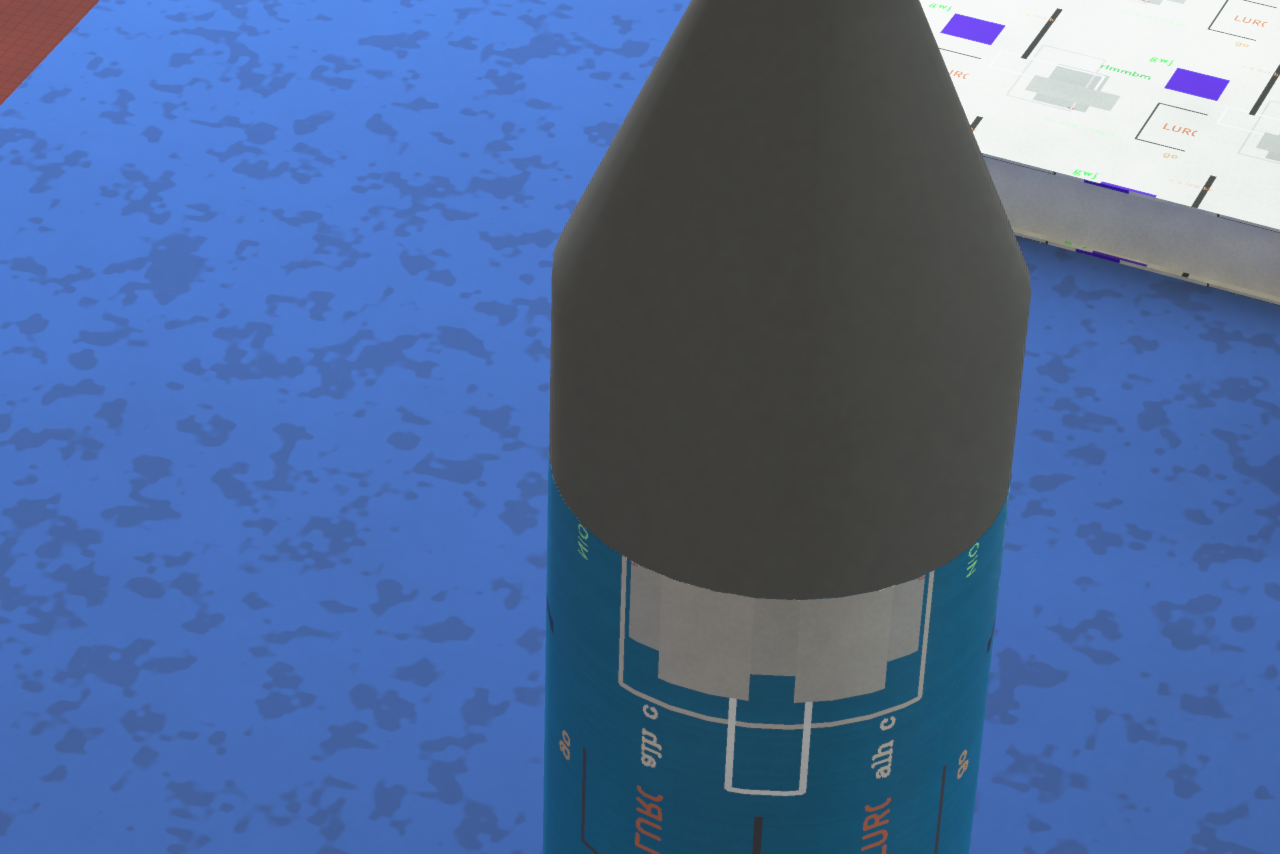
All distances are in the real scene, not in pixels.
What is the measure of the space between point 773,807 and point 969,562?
0.172ft

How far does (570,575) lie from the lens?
57.7cm

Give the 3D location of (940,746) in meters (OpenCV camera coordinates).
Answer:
(0.050, 0.053, 0.587)

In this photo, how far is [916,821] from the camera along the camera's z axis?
23.36 inches

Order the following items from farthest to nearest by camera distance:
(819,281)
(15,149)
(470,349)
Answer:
(15,149) → (470,349) → (819,281)

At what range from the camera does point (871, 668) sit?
1.854 feet

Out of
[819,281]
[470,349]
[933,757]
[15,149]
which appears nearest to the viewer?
[819,281]

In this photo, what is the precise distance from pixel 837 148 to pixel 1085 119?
405 mm

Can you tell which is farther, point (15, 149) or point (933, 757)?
point (15, 149)

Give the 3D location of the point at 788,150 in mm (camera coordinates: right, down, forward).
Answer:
(22, -41, 523)

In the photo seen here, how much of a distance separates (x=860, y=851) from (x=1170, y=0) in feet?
1.43

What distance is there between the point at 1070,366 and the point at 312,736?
22.5 cm

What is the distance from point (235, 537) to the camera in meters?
0.80

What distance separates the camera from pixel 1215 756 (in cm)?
75.2

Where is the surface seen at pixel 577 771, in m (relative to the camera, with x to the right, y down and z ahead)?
(-0.011, 0.058, 0.598)

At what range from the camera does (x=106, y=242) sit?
89.9 centimetres

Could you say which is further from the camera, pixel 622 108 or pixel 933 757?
pixel 622 108

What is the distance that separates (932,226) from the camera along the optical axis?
53.3cm

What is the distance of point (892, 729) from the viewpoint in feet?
1.89

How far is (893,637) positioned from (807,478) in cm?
3.8

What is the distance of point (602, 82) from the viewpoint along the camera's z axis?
0.97 metres

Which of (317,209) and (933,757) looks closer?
(933,757)

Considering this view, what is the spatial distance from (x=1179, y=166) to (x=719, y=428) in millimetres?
391
